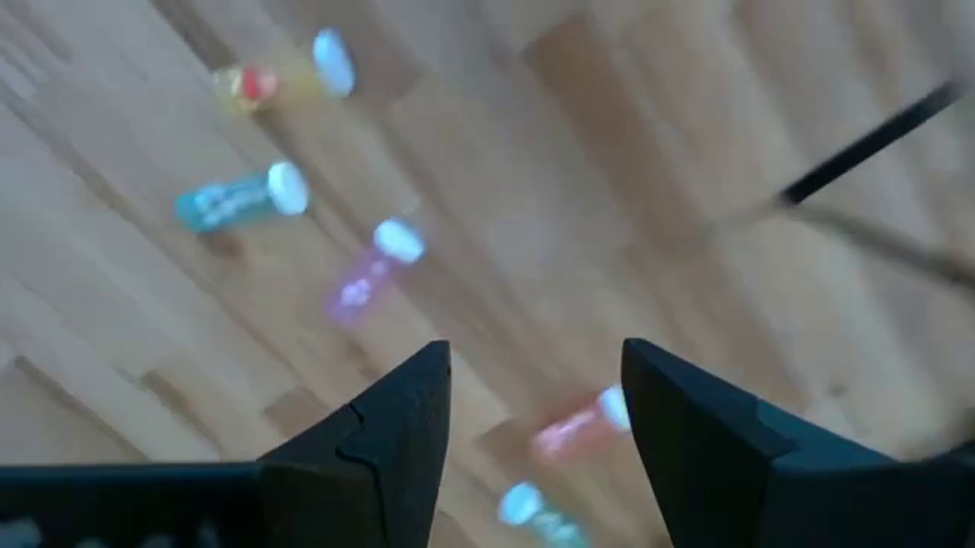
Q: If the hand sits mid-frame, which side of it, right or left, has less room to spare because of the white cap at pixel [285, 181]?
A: Left.
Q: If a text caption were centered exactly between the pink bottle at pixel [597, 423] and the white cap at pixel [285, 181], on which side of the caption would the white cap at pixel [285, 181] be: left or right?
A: Left.
